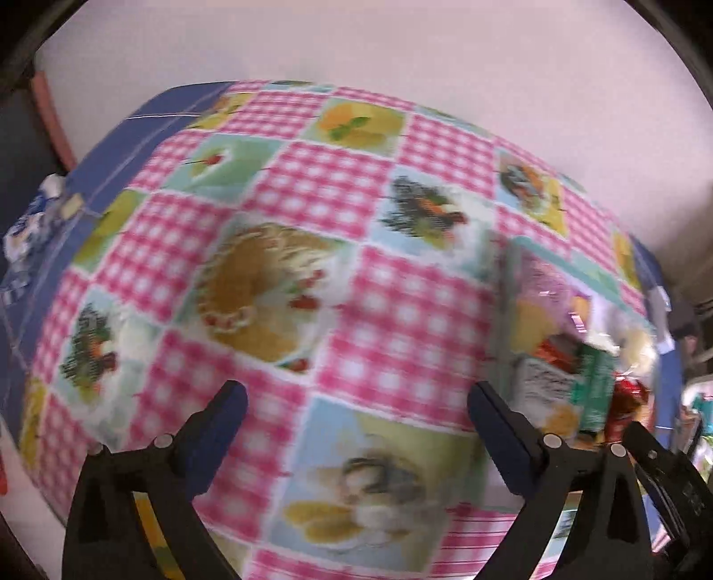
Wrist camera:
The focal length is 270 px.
checking depth order, the spot at pixel 508,185 or the spot at pixel 463,301 nearer the camera? Return JSON.
=> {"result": "spot at pixel 463,301"}
The spot at pixel 379,102 — depth in cm? Return JSON.
=> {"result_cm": 31.1}
Camera-to-spot at pixel 273,152 range in cm? Return JSON.
=> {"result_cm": 26.2}
Camera-to-spot at pixel 484,130 range in cm? Return JSON.
=> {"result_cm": 31.5}
Depth check: is the spot at pixel 399,527 in front of the spot at pixel 389,288 from the camera's point of view? Return JSON.
=> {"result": true}
How far does the spot at pixel 484,130 sit from the spot at pixel 399,527 in cm? Return JSON.
=> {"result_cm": 47.7}
